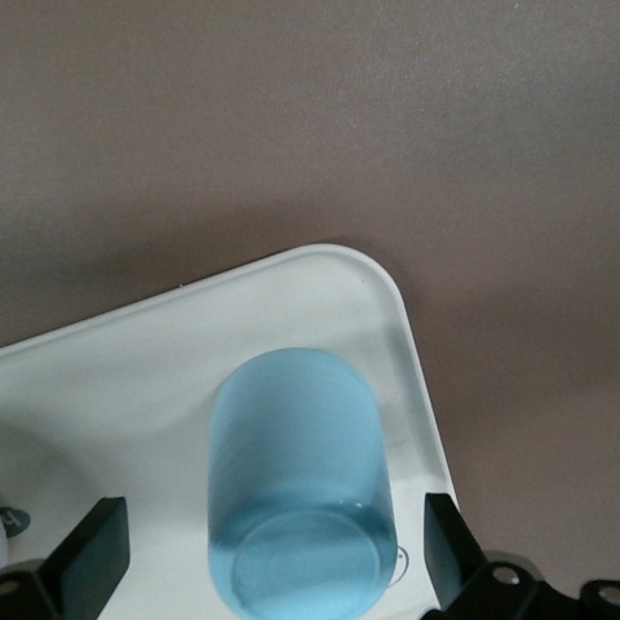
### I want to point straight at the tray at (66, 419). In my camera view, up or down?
up

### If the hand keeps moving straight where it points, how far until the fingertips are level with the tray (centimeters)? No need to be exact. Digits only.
5

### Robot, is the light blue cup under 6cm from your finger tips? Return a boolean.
true

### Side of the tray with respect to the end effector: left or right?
left

